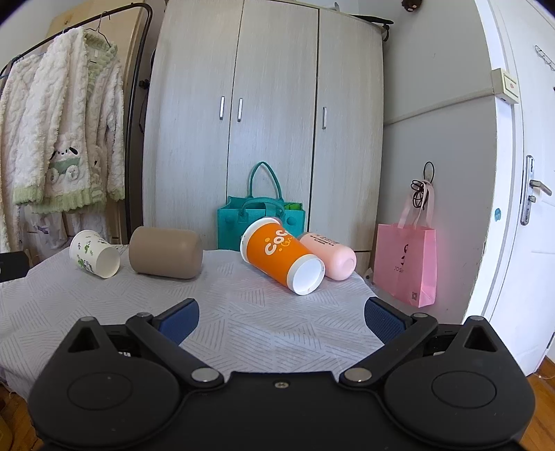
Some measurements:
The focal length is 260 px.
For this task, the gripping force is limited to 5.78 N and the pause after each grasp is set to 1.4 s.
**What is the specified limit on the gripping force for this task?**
The gripping force is limited to 5.78 N.

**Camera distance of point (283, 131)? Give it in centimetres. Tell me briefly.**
Estimated at 97.4cm.

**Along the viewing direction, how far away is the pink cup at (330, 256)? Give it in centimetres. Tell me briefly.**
It's roughly 40.6cm from the lens.

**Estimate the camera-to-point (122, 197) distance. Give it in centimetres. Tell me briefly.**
Estimated at 84.7cm.

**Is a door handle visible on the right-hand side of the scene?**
Yes, a metal door handle is visible on the right-hand side.

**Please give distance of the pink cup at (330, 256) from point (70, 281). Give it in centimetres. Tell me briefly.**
Roughly 42.3cm.

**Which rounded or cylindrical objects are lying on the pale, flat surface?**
Orange and white, pink, brown, and white patterned cup-like objects

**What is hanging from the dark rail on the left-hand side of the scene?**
Pale, fluffy garments are hanging from the dark rail.

